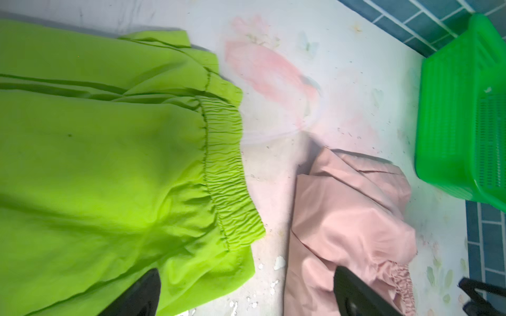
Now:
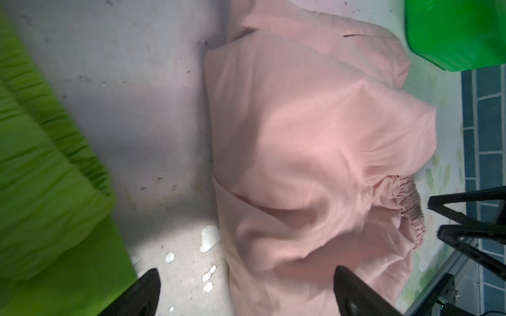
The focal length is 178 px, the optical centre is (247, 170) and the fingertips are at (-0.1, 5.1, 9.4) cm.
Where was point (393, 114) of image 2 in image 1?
[389, 227]
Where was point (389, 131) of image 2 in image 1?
[387, 234]
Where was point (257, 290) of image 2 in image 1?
[306, 297]
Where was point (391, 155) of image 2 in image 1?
[388, 247]
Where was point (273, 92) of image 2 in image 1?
[332, 204]
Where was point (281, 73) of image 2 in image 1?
[336, 197]
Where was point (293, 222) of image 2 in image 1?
[329, 267]
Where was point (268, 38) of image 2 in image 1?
[333, 181]
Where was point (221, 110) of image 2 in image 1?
[304, 203]
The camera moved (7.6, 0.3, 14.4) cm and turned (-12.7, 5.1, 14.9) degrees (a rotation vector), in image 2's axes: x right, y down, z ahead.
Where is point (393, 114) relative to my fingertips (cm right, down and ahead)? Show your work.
Match in image 1: (389, 227)
Lens distortion: small, but non-square pixels can throw off triangulation
Depth ≈ 13.3 cm
Right of the camera ≈ 11.0 cm
Down from the camera ≈ -3.9 cm
From the fingertips = (right, down, depth) − fingertips = (11.0, -3.9, 13.3) − (-0.1, 5.1, 9.4) = (11.1, -9.0, 3.9) cm
Between the fingers? no
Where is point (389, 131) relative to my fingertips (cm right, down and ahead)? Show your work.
Match in image 1: (387, 234)
Lens distortion: small, but non-square pixels can throw off triangulation
Depth ≈ 14.3 cm
Right of the camera ≈ 11.5 cm
Down from the camera ≈ -3.0 cm
From the fingertips = (right, down, depth) − fingertips = (11.5, -3.0, 14.3) − (-0.1, 5.1, 9.4) = (11.6, -8.1, 4.9) cm
Between the fingers? no
